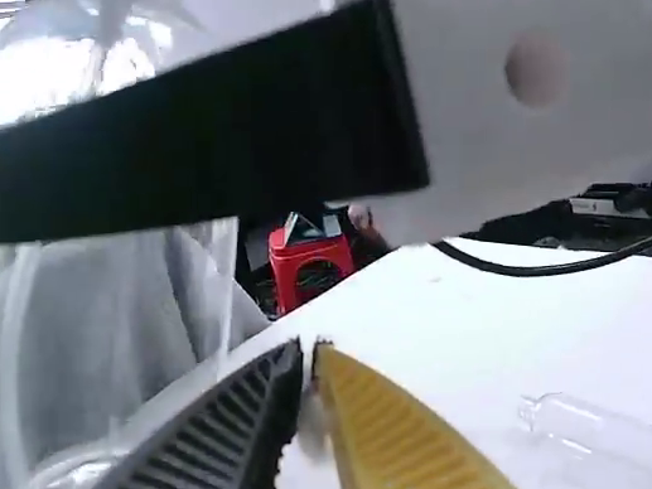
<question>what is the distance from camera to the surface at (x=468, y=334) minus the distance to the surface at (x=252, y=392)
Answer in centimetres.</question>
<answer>45.6cm behind.</answer>
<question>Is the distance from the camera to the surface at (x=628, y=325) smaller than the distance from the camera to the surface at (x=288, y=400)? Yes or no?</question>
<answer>no</answer>
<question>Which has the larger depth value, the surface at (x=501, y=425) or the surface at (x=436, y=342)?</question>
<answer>Probably the surface at (x=436, y=342).</answer>
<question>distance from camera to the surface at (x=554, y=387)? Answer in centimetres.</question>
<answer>46.2cm, roughly.</answer>
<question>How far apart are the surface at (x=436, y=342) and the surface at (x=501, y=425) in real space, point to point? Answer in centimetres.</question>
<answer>Approximately 13.7cm.</answer>
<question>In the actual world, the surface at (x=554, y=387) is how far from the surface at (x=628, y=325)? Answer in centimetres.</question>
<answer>The distance is about 11.0cm.</answer>
